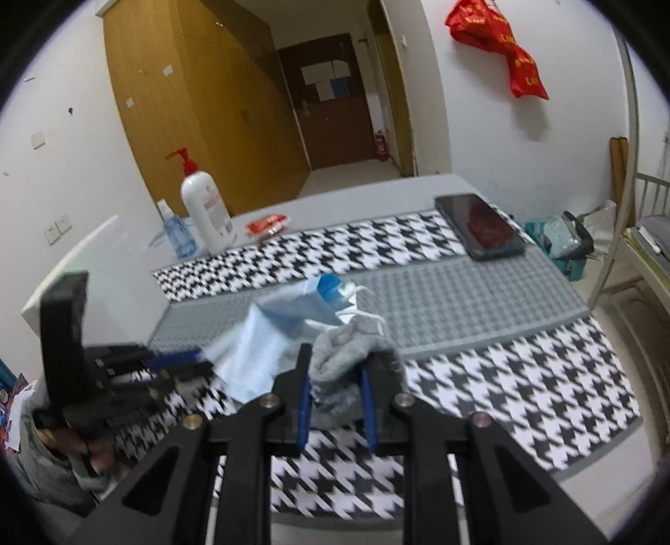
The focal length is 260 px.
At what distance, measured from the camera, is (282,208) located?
50.5 cm

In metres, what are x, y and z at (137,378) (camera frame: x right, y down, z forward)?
(-0.244, 0.115, 0.230)

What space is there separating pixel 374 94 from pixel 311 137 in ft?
3.722

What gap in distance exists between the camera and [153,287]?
30.1 cm

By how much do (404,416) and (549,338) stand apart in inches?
7.26

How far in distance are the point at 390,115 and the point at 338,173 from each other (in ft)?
3.679

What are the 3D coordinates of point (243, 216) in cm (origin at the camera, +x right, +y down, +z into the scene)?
(-20.5, -15.4, 53.4)

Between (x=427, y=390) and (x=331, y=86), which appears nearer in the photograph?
(x=427, y=390)

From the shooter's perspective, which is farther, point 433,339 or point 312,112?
point 312,112

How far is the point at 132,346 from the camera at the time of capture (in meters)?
0.193

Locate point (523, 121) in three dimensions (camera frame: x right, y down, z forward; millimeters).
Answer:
(980, -852, 855)

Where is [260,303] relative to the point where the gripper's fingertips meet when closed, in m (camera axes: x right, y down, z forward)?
(-0.064, -0.021, 0.079)

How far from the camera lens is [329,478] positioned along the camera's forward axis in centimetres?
13.2

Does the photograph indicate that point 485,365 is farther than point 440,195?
No

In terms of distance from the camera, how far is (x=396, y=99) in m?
2.051

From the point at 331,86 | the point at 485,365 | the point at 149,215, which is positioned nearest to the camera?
the point at 485,365

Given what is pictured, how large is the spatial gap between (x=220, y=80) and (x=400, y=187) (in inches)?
69.03

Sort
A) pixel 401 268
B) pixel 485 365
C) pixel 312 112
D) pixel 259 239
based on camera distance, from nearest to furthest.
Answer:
pixel 485 365
pixel 401 268
pixel 259 239
pixel 312 112

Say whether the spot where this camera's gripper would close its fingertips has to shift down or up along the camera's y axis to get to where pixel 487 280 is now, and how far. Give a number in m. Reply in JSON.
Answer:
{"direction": "up", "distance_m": 0.041}

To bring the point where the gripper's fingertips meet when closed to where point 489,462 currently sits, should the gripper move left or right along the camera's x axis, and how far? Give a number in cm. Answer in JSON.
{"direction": "right", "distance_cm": 3.9}

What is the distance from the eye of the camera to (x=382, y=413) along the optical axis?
7.4cm

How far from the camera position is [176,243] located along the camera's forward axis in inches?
17.34

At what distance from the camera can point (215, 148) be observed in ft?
4.199

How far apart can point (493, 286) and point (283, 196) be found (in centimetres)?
244.4

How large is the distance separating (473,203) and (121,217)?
1.724m

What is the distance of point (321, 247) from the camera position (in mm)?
348

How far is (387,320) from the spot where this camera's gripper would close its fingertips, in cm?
10.7
